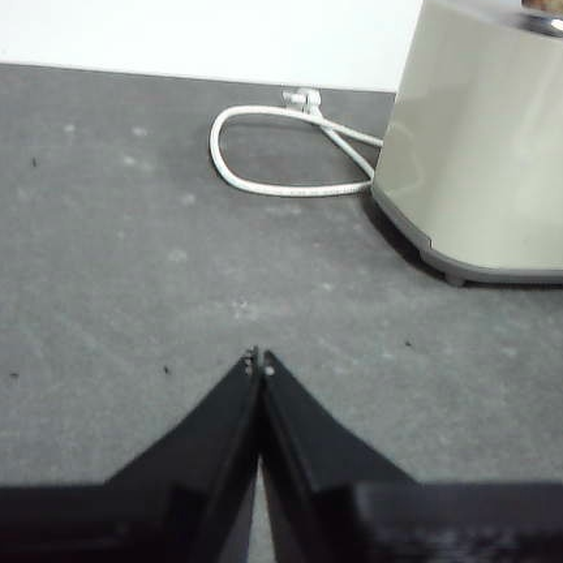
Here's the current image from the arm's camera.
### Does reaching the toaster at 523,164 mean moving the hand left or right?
right

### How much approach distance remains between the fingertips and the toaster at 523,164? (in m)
approximately 0.242 meters

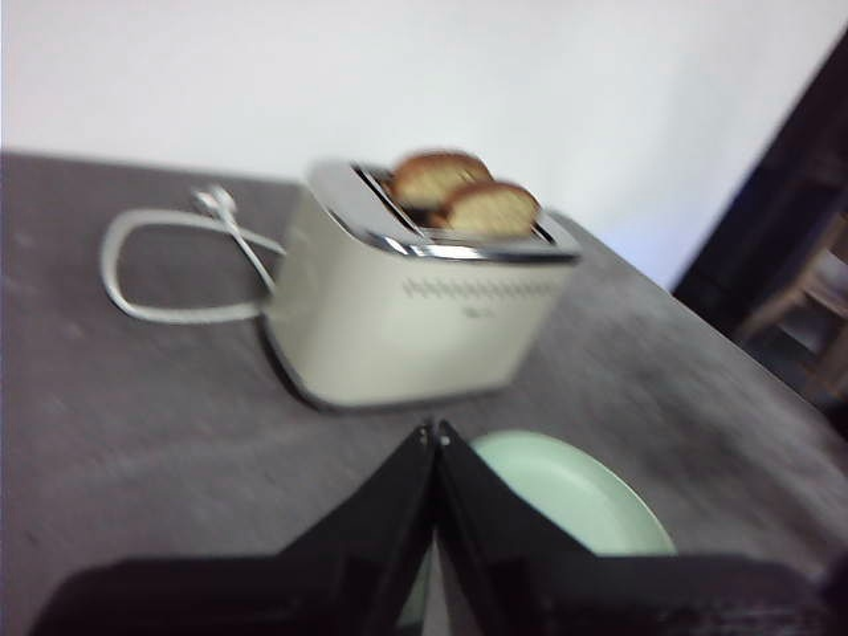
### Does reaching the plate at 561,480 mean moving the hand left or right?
right

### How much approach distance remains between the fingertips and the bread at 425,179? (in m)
approximately 0.385 meters

